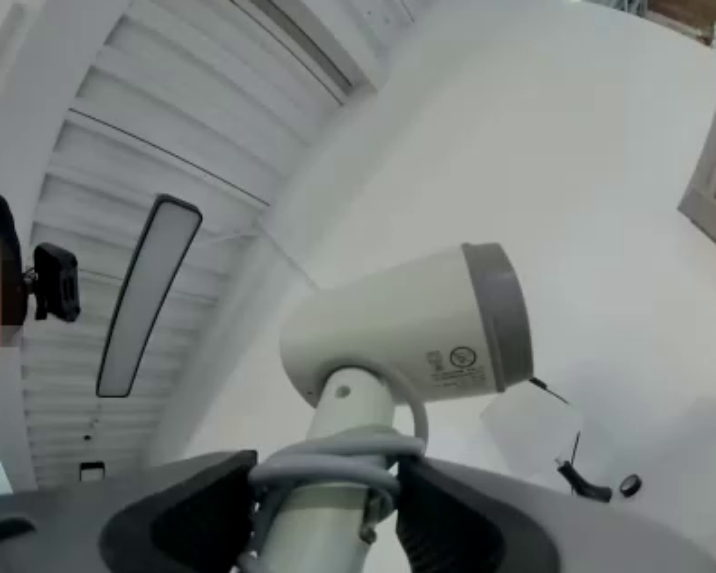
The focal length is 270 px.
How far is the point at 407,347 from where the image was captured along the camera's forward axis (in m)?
0.11

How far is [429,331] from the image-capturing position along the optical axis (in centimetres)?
10.4

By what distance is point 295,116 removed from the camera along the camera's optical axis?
54.04 inches

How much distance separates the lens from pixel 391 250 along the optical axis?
1079 mm

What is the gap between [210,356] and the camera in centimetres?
161.6

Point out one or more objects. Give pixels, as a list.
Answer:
- grey cord (329,472)

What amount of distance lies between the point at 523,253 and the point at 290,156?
1299 mm

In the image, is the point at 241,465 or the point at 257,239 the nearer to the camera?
the point at 241,465

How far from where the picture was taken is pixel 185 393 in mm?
1736

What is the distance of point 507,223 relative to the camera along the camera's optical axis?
34.24 inches

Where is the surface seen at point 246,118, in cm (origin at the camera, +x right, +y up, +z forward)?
(-53.4, 85.5, 122.0)

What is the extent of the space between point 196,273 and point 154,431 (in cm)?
180.4

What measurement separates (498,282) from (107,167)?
5.015 ft

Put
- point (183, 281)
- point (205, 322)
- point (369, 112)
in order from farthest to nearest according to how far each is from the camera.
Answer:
point (205, 322) → point (183, 281) → point (369, 112)

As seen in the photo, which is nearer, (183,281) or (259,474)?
(259,474)

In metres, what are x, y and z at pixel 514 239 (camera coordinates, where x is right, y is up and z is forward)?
(0.509, 0.162, 0.846)

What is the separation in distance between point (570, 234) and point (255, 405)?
1.53 meters

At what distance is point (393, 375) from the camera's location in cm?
10.6
